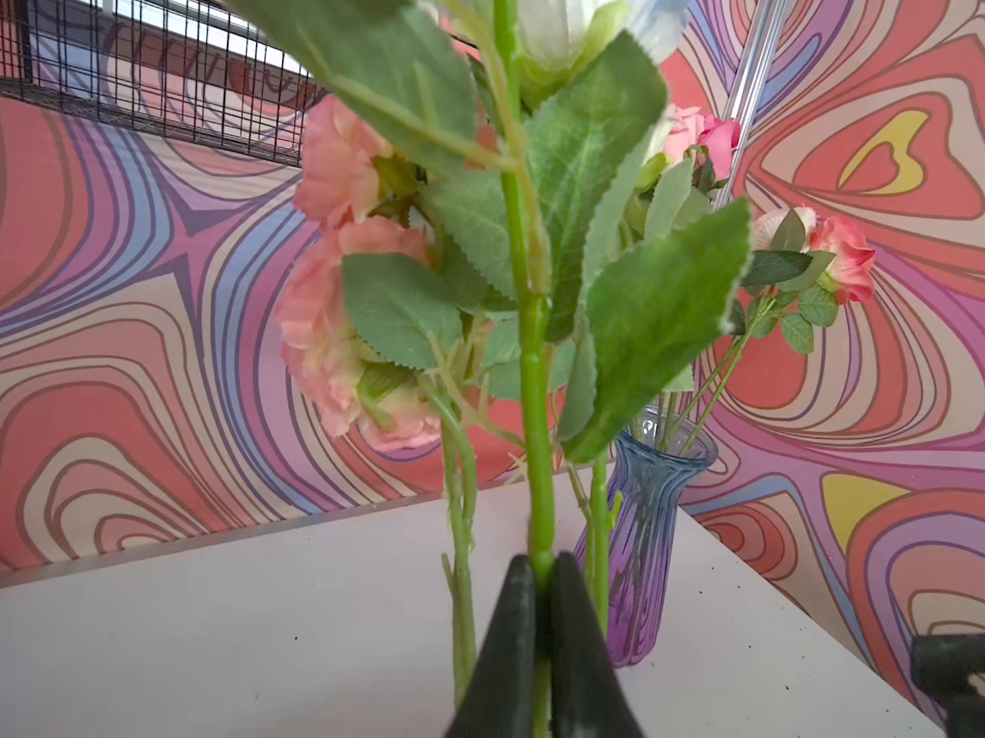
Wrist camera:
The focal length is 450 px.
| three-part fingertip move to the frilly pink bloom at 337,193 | 6.4 cm left / 5.8 cm up / 9.2 cm forward |
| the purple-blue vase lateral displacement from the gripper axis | 10.2 cm right |
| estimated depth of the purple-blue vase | 38.9 cm |
